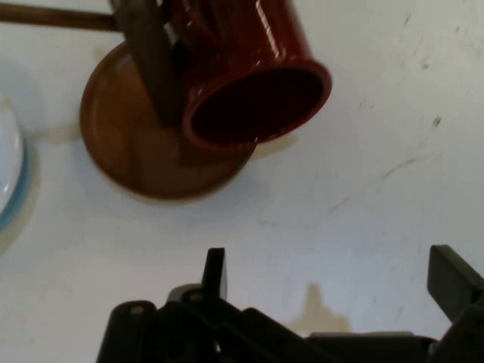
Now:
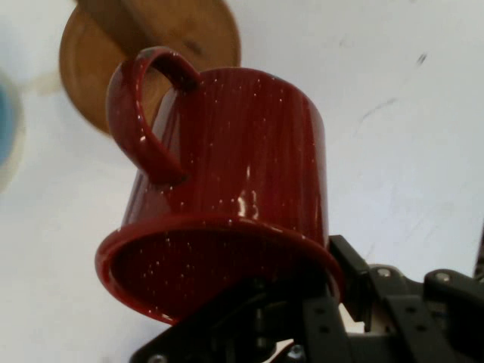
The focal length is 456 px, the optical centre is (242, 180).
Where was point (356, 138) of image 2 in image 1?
[380, 194]
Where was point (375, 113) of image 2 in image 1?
[397, 171]
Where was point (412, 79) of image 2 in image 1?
[429, 140]
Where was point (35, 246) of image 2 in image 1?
[41, 310]
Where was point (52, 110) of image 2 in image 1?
[68, 164]
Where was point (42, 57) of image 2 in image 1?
[60, 111]
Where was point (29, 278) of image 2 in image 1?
[33, 346]
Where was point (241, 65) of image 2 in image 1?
hidden
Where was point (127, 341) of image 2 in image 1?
out of view
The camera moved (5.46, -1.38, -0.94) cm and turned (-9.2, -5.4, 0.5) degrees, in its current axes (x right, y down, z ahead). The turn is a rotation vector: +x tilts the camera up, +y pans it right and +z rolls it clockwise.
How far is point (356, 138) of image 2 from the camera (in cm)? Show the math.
In image 1: (380, 194)
Lens distortion: small
Without the rotation = (380, 194) rotated by (9.2, 5.4, -0.5) degrees = (430, 118)
Shift in x = 430 - 356 = 74 px
Pixels from centre = 430 - 242 = 188 px
Depth = (focal length * move right - pixels from centre * move ahead) / shift = (456 * 5.46 - 188 * (-0.94)) / 74 = (2489.76 - (-176.72)) / 74 = 2666.48 / 74 = 36.0 cm
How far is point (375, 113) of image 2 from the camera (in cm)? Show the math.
In image 1: (397, 171)
Lens distortion: small
Without the rotation = (397, 171) rotated by (9.2, 5.4, -0.5) degrees = (449, 93)
Shift in x = 449 - 375 = 74 px
Pixels from centre = 449 - 242 = 207 px
Depth = (focal length * move right - pixels from centre * move ahead) / shift = (456 * 5.46 - 207 * (-0.94)) / 74 = (2489.76 - (-194.58)) / 74 = 2684.34 / 74 = 36.3 cm
